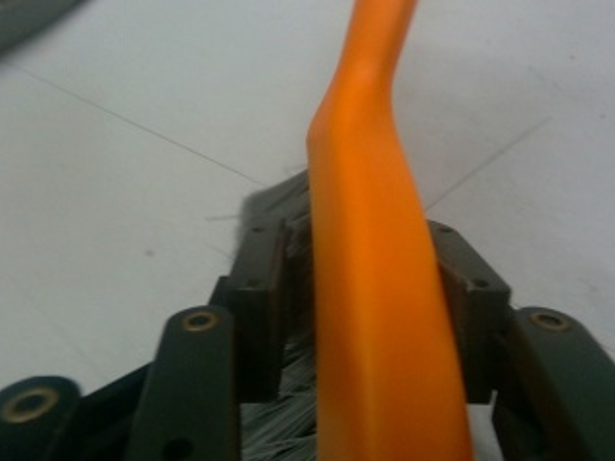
Q: camera distance: the orange handle at <375, 289> less than the point at <83, 185>? Format: JSON
A: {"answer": true}
Q: Let me know the depth of the point at <600, 356>. Report lengths in millimetres. A rough figure will do. Format: JSON
A: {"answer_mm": 60}
Q: If I'm looking through this camera, how far away is the point at <589, 252> in millimetres? A rough figure will do. Format: JSON
A: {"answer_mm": 121}
Q: checking depth order, the point at <4, 233> or the point at <152, 287> nearer the camera? Format: JSON
A: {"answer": "point at <152, 287>"}
Q: Length of the straight line joining the point at <589, 252> and the orange handle at <375, 289> in millimetres? A rough figure will do. Format: JSON
A: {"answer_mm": 82}
Q: How far away from the viewer does the point at <604, 27> sit in millimetres? A rough figure will do. Format: JSON
A: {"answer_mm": 154}
Q: How far do you reckon the point at <600, 356> is from the point at <152, 287> in millimetres? A rough figure will do. Format: JSON
A: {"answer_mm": 145}
